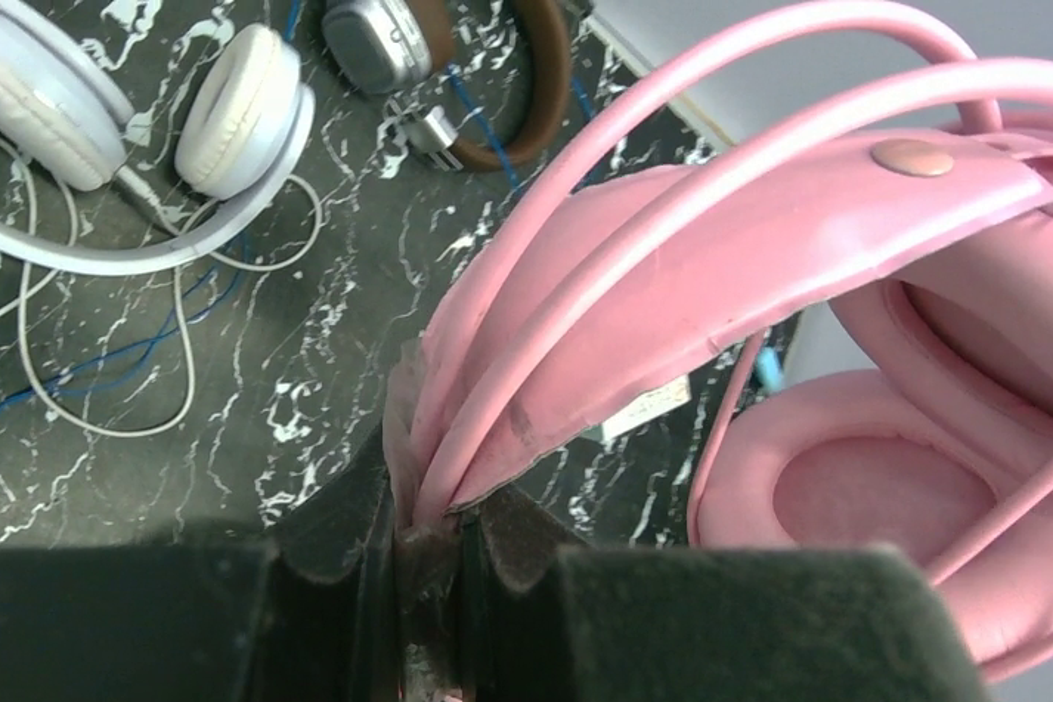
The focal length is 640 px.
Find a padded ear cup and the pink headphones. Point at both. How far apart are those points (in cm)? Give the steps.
Padded ear cup: pixel (239, 124), depth ≈ 31.1 cm
Pink headphones: pixel (904, 222), depth ≈ 9.8 cm
Offset across the image ≈ 19.4 cm
Depth offset = 31.1 - 9.8 = 21.3 cm
Distance = sqrt(offset across the image^2 + depth offset^2) = sqrt(19.4^2 + 21.3^2) = 28.8 cm
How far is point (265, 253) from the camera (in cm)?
40.1
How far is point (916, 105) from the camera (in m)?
0.100
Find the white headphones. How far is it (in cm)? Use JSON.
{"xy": [9, 59], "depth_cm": 26.2}
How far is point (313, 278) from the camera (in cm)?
42.0
